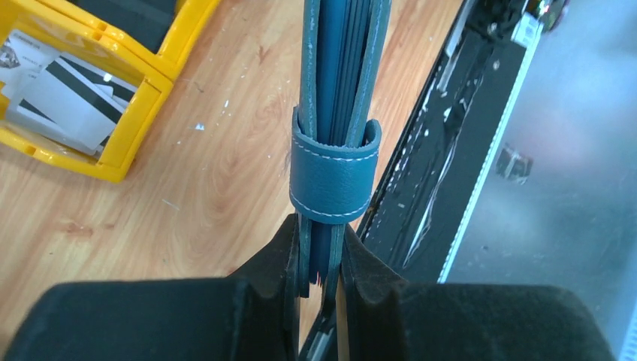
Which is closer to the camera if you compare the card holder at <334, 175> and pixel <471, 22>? card holder at <334, 175>
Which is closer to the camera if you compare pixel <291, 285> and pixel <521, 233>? pixel <291, 285>
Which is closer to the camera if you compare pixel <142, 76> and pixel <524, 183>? pixel <142, 76>
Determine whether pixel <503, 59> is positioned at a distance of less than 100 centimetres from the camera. Yes.
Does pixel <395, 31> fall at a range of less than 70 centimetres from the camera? Yes.
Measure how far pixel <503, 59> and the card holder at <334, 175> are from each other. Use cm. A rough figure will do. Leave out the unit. 50
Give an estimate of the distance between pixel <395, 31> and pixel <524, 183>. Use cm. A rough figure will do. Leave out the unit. 28
